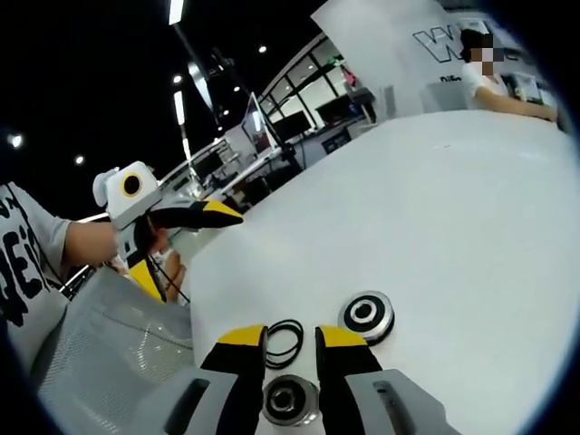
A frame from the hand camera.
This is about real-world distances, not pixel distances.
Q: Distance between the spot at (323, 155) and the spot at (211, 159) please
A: Looks like 2.372 m.
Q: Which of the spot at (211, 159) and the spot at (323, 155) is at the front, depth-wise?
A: The spot at (323, 155).
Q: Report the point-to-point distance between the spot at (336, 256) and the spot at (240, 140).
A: 5.056 m or so.
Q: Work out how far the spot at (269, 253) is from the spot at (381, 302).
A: Best guess: 0.214 m.
